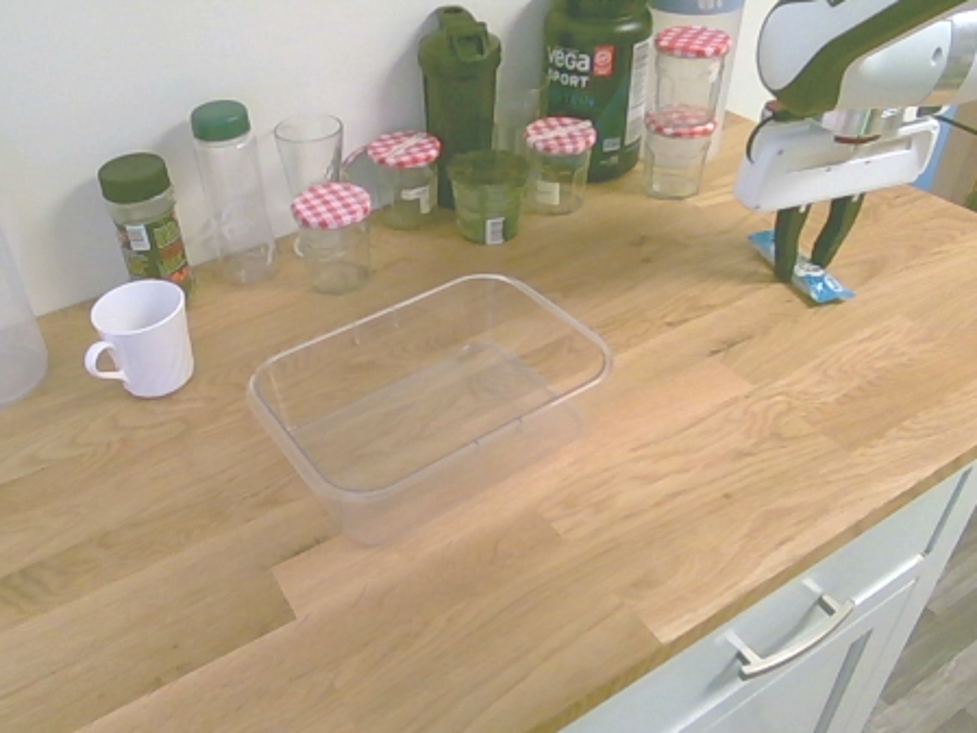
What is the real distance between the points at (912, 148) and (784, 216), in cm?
12.8
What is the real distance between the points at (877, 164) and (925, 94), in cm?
18.0
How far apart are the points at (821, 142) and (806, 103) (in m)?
0.151
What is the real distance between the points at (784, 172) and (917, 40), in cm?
18.2
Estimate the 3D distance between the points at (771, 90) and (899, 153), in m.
0.236
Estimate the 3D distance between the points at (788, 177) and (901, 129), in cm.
10.8
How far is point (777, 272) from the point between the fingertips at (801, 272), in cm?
3.2
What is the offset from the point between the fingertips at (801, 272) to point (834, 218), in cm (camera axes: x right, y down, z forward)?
1.7, -5.3, -3.3
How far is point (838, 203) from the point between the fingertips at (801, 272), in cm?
8.1
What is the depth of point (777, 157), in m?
0.768
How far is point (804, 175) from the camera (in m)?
0.789
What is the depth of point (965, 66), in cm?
62.0
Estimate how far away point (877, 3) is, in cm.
55.1
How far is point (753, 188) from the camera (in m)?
0.783
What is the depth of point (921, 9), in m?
0.520
